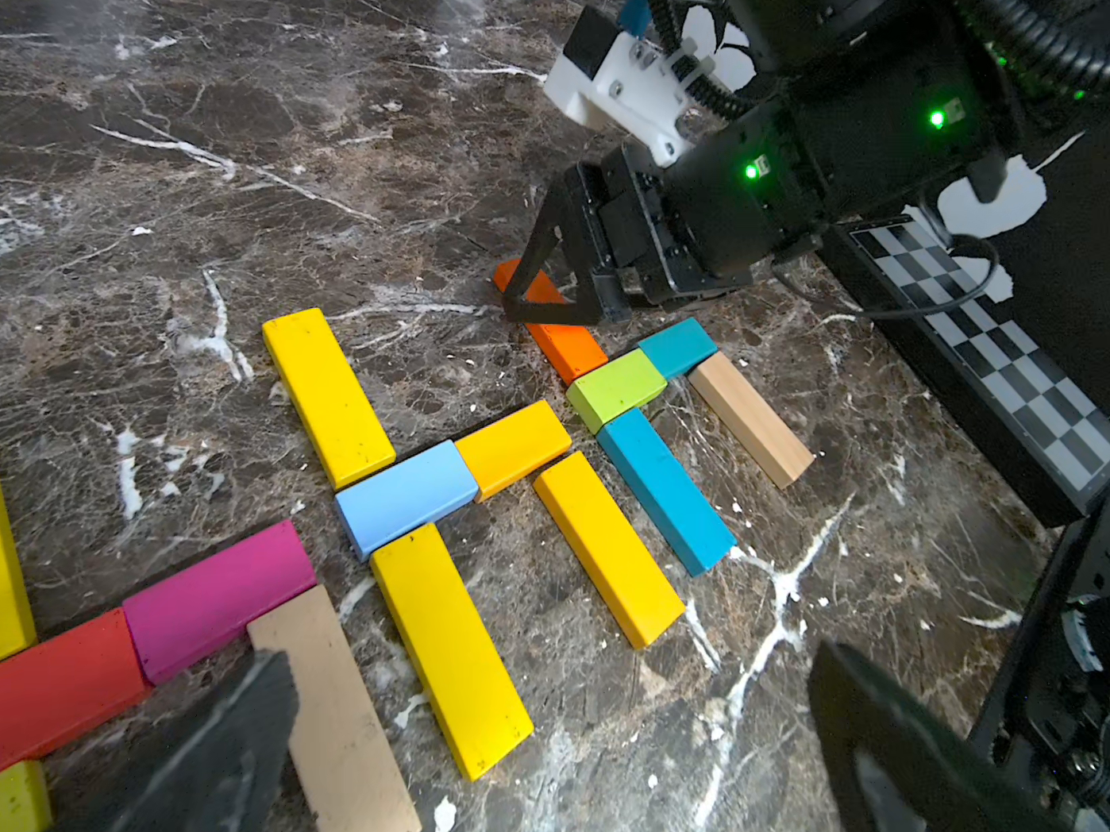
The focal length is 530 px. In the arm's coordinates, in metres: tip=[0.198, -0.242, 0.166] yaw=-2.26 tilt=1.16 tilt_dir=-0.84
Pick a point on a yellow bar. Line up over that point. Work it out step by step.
Yellow bar: at (353, 448)
Spot straight below the gripper: (416, 749)
Offset right in the picture ≈ -0.047 m
Offset up in the picture ≈ 0.109 m
Picture right, in the arm's axes = (cos(yaw), sin(yaw)) = (cos(-2.26), sin(-2.26)) = (-0.636, -0.772)
Picture up, in the arm's axes = (-sin(yaw), cos(yaw)) = (0.772, -0.636)
Move = offset right × picture right + offset up × picture up = -0.047 × (-0.636, -0.772) + 0.109 × (0.772, -0.636) = (0.114, -0.033) m
Goal = tip + move = (0.198, -0.242) + (0.114, -0.033) = (0.312, -0.275) m
Distance to move = √(0.114² + (-0.033)²) = 0.119 m
Lined up before the move (within 0.02 m)? 0.119 ≥ 0.02, so no
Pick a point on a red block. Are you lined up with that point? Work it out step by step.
Red block: at (25, 706)
Spot straight below the gripper: (416, 749)
Offset right in the picture ≈ -0.128 m
Offset up in the picture ≈ 0.007 m
Picture right, in the arm's axes = (cos(yaw), sin(yaw)) = (cos(-2.26), sin(-2.26)) = (-0.636, -0.772)
Picture up, in the arm's axes = (-sin(yaw), cos(yaw)) = (0.772, -0.636)
Move = offset right × picture right + offset up × picture up = -0.128 × (-0.636, -0.772) + 0.007 × (0.772, -0.636) = (0.087, 0.094) m
Goal = tip + move = (0.198, -0.242) + (0.087, 0.094) = (0.285, -0.148) m
Distance to move = √(0.087² + 0.094²) = 0.128 m
Lined up (within 0.02 m)? 0.128 ≥ 0.02, so no
